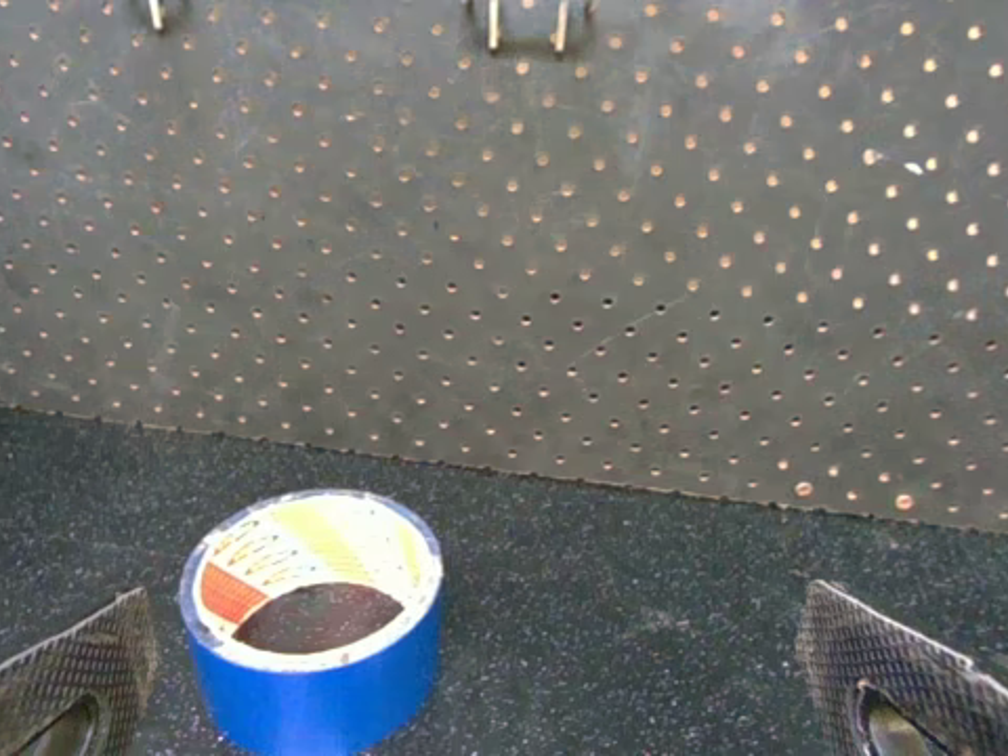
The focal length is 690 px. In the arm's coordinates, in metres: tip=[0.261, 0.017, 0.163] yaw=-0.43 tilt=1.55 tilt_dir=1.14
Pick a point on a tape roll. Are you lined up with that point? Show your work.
Tape roll: pixel (311, 574)
Spot straight below the gripper: below the picture
Offset right in the picture ≈ -0.068 m
Offset up in the picture ≈ 0.147 m
Picture right, in the arm's axes = (cos(yaw), sin(yaw)) = (cos(-0.43), sin(-0.43)) = (0.909, -0.417)
Picture up, in the arm's axes = (-sin(yaw), cos(yaw)) = (0.417, 0.909)
Move = offset right × picture right + offset up × picture up = -0.068 × (0.909, -0.417) + 0.147 × (0.417, 0.909) = (-0.001, 0.162) m
Target = tip + move = (0.261, 0.017) + (-0.001, 0.162) = (0.260, 0.179) m
Distance to move = √((-0.001)² + 0.162²) = 0.162 m
Lined up (within 0.02 m)? 0.162 ≥ 0.02, so no
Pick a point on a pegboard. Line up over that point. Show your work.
Pegboard: pixel (723, 255)
Spot straight below the gripper: below the picture
Offset right in the picture ≈ 0.109 m
Offset up in the picture ≈ 0.236 m
Picture right, in the arm's axes = (cos(yaw), sin(yaw)) = (cos(-0.43), sin(-0.43)) = (0.909, -0.417)
Picture up, in the arm's axes = (-sin(yaw), cos(yaw)) = (0.417, 0.909)
Move = offset right × picture right + offset up × picture up = 0.109 × (0.909, -0.417) + 0.236 × (0.417, 0.909) = (0.197, 0.169) m
Target = tip + move = (0.261, 0.017) + (0.197, 0.169) = (0.458, 0.186) m
Distance to move = √(0.197² + 0.169²) = 0.260 m
Lined up before the move (within 0.02 m)? 0.260 ≥ 0.02, so no
